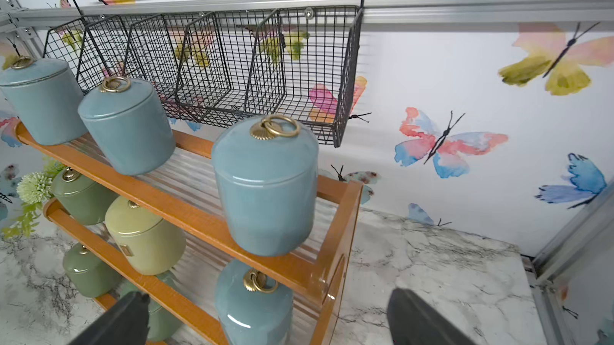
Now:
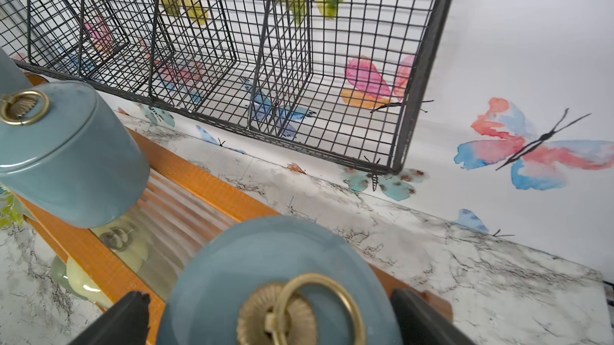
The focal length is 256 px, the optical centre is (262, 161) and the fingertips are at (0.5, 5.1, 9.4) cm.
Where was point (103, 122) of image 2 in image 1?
[155, 102]
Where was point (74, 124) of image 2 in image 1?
[141, 96]
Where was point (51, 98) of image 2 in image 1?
[128, 83]
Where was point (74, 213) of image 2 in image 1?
[125, 162]
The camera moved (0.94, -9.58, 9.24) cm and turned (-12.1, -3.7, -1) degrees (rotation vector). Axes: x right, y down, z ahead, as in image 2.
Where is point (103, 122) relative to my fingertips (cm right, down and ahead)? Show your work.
Same point in image 1: (155, 102)
Lens distortion: small
Corrected for the turn = (155, 102) rotated by (12.1, 3.7, 1) degrees = (168, 42)
Shift in y = 42 - 122 = -80 px
Pixels from centre = 42 - 161 = -119 px
Depth = (focal length * move down - pixels from centre * move ahead) / shift = (256 * (-9.58) - (-119) * 9.24) / (-80) = (-2452.48 - (-1099.56)) / (-80) = -1352.92 / (-80) = 16.9 cm
Right of the camera: about -10.5 cm
Down from the camera: about -2.4 cm
From the fingertips = (right, down, depth) - fingertips = (-10.5, -2.4, 16.9) - (0.5, 5.1, 9.4) = (-11.0, -7.5, 7.5) cm
Is that point where the fingertips would close? no
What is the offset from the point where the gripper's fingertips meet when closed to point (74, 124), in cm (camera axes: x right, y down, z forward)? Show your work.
Same point in image 1: (141, 96)
Lens distortion: small
Corrected for the turn = (141, 96) rotated by (12.1, 3.7, 1) degrees = (154, 35)
Shift in y = 35 - 124 = -89 px
Pixels from centre = 35 - 161 = -126 px
Depth = (focal length * move down - pixels from centre * move ahead) / shift = (256 * (-9.58) - (-126) * 9.24) / (-89) = (-2452.48 - (-1164.24)) / (-89) = -1288.24 / (-89) = 14.5 cm
Right of the camera = (x - centre x) * depth / focal length = (74 - 262) * 14.5 / 256 = -10.6 cm
Down from the camera = (y - centre y) * depth / focal length = (124 - 161) * 14.5 / 256 = -2.1 cm
From the fingertips = (right, down, depth) - fingertips = (-10.6, -2.1, 14.5) - (0.5, 5.1, 9.4) = (-11.1, -7.2, 5.1) cm
Is that point where the fingertips would close? no
